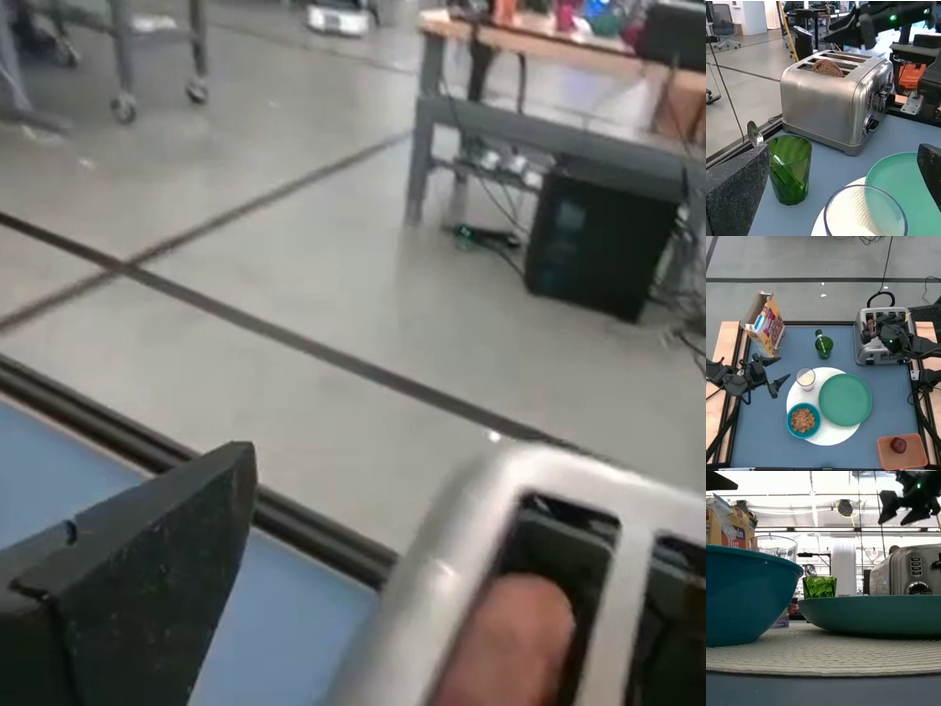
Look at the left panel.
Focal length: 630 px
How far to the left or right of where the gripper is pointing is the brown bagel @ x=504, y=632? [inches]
0.4 right
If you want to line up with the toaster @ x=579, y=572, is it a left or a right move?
right
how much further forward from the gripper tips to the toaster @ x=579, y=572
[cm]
9.9
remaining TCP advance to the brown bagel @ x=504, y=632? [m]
0.033
